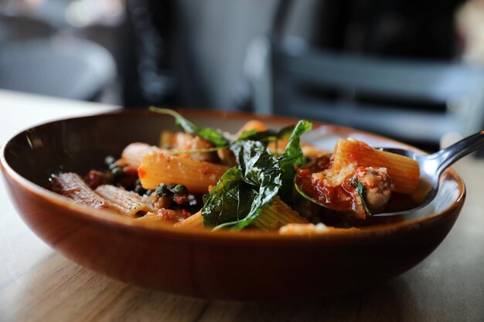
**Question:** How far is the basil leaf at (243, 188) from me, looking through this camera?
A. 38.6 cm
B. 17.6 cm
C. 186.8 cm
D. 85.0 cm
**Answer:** A

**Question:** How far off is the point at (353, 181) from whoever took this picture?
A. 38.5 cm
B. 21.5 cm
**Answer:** A

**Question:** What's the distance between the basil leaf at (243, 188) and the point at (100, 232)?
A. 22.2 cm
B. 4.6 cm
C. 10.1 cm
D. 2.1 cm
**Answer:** C

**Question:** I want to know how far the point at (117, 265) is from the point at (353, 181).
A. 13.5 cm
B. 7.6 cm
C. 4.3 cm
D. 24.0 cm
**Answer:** A

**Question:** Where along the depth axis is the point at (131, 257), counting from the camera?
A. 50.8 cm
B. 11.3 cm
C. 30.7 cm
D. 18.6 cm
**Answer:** C

